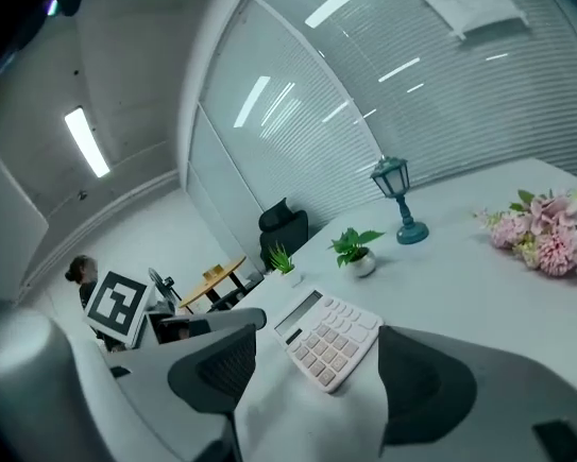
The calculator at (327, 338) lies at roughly 19 centimetres from the camera.
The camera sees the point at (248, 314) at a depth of 17 centimetres.
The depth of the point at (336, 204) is 96 centimetres.
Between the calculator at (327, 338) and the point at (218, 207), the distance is 252 centimetres.
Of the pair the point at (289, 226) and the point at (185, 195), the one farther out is the point at (185, 195).
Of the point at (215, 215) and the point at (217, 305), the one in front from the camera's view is the point at (217, 305).
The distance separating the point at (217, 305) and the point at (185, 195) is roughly 327 centimetres.
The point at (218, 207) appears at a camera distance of 239 centimetres.
